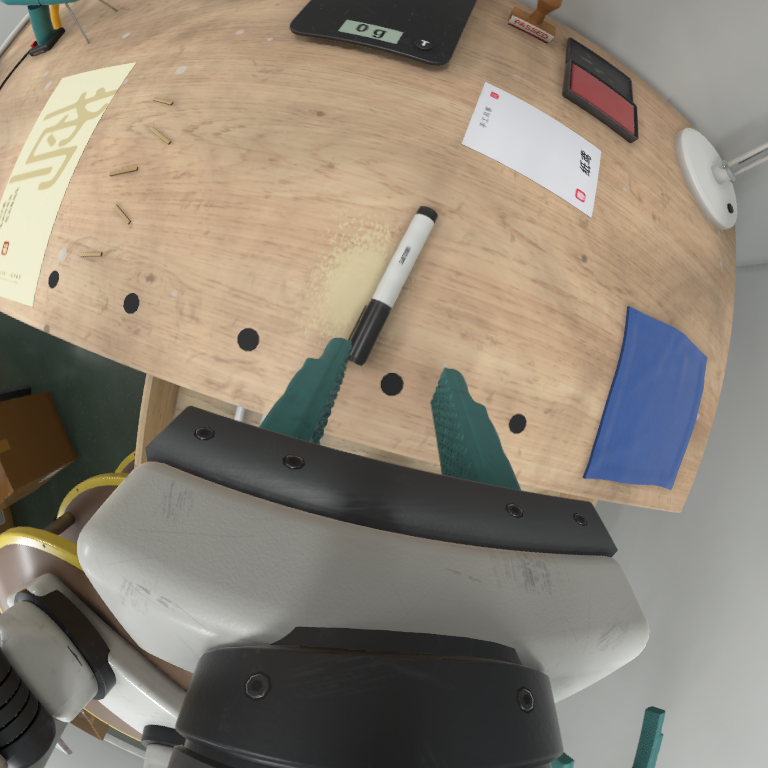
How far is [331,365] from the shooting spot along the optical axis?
141 millimetres

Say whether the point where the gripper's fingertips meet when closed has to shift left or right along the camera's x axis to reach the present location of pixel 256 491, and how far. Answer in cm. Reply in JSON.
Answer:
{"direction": "left", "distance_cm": 2.8}

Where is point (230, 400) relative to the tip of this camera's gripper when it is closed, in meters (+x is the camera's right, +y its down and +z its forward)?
(-0.129, 0.019, 0.072)

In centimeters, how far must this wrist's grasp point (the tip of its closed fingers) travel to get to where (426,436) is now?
11.1

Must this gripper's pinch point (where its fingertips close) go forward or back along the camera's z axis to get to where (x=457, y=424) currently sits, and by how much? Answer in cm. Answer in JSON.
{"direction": "back", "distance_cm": 5.4}

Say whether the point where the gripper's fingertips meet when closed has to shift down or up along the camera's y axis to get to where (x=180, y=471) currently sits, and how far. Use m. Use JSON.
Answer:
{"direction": "down", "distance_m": 0.022}

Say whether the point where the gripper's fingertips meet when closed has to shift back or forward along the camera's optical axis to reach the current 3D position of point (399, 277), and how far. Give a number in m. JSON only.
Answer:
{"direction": "forward", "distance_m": 0.060}

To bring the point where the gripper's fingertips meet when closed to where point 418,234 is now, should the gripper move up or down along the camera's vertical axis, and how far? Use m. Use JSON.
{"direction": "up", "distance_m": 0.108}

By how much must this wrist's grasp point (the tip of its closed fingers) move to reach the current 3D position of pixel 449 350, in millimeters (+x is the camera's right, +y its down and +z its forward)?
(48, -22, 88)

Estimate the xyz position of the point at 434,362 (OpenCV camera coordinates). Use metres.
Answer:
(0.041, -0.017, 0.273)

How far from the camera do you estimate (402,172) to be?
0.250 metres

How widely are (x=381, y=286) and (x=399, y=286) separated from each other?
13 millimetres

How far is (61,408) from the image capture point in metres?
1.011

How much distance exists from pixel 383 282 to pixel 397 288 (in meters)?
0.011

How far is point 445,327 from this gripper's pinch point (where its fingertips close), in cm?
10.4

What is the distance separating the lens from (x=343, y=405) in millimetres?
269

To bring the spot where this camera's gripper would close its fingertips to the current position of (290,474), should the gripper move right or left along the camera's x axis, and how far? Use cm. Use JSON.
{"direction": "left", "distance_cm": 2.3}

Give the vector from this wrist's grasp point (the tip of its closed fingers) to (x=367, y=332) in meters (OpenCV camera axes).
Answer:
(-0.017, -0.032, 0.061)

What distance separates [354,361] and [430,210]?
5.20 inches

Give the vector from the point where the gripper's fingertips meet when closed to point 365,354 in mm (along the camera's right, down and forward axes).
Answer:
(-18, -16, 64)
